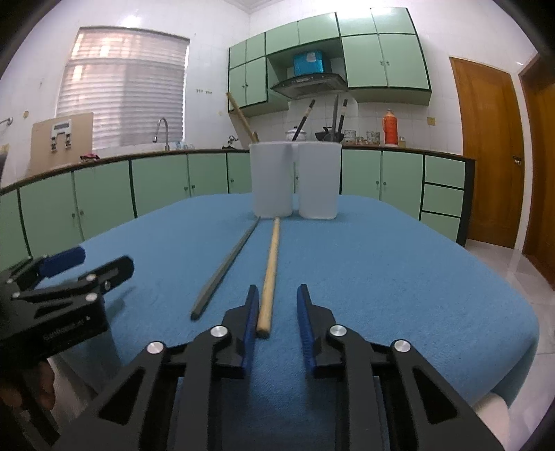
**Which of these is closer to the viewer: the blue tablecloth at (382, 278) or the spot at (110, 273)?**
spot at (110, 273)

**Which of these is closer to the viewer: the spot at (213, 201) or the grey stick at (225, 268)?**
grey stick at (225, 268)

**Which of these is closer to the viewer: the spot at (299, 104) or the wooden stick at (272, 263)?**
wooden stick at (272, 263)

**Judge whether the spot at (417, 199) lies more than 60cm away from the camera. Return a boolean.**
True

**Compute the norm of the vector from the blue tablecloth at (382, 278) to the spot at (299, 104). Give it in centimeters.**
273.2

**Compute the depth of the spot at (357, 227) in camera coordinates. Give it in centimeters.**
29.0

